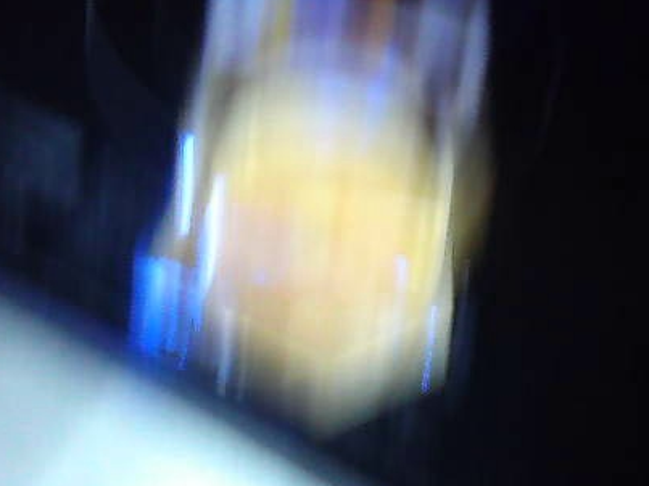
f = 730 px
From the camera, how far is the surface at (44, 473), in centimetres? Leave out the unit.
21.7
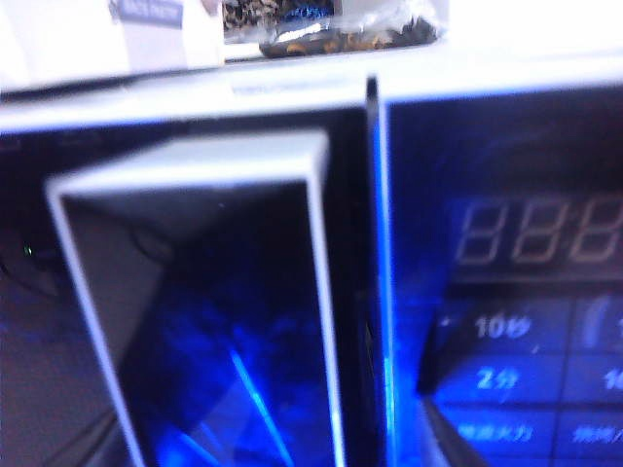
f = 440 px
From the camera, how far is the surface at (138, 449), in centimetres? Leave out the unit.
9.3
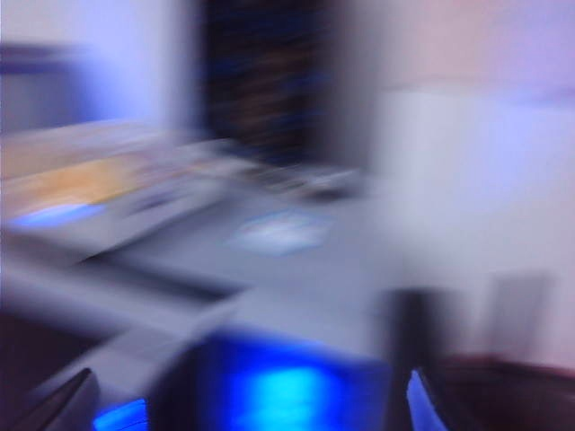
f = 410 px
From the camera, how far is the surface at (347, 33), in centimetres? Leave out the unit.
69.7
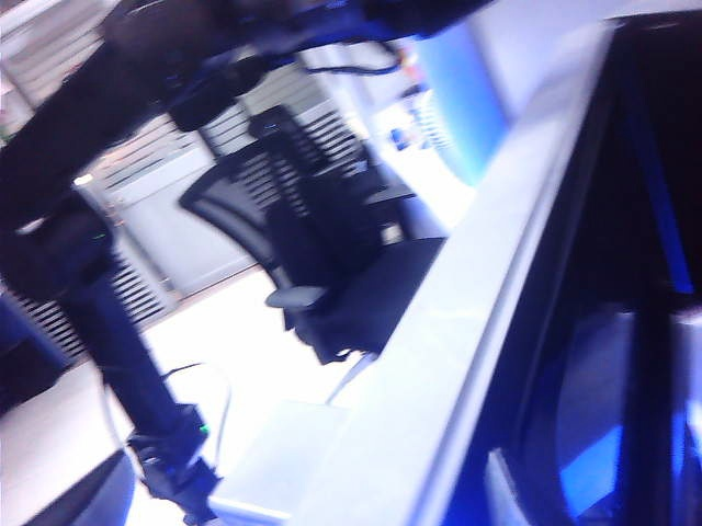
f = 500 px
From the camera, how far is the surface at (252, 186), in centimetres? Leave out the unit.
143.1
